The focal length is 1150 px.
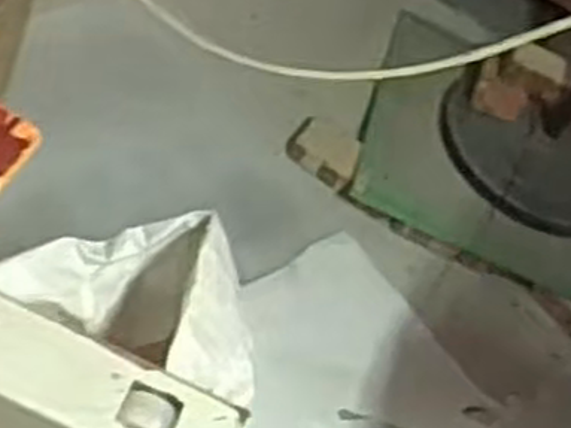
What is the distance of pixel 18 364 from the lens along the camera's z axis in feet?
2.179

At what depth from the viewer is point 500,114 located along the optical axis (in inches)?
92.38

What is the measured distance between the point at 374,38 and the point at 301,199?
2.098 ft

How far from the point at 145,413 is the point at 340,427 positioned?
4.175 ft

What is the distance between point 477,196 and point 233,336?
49.22 inches

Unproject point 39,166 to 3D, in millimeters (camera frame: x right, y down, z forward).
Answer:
(-430, -84, 1999)

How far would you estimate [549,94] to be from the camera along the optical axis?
2.279 m

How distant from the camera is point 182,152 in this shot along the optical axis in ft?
6.493

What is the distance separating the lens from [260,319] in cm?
197.3

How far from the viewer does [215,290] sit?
1.231 meters

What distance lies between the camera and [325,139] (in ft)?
7.488

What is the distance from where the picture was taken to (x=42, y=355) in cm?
67.3

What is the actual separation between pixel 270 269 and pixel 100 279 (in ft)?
2.281

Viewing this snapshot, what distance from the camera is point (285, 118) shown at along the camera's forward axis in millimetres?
2306

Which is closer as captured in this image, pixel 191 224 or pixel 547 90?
pixel 191 224

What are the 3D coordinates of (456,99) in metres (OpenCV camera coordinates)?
(0.350, -0.233, 2.406)

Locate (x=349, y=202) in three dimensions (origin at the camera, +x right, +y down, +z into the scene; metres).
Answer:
(0.123, -0.022, 2.230)

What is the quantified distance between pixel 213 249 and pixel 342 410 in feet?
2.417

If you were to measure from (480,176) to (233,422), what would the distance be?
1743 mm
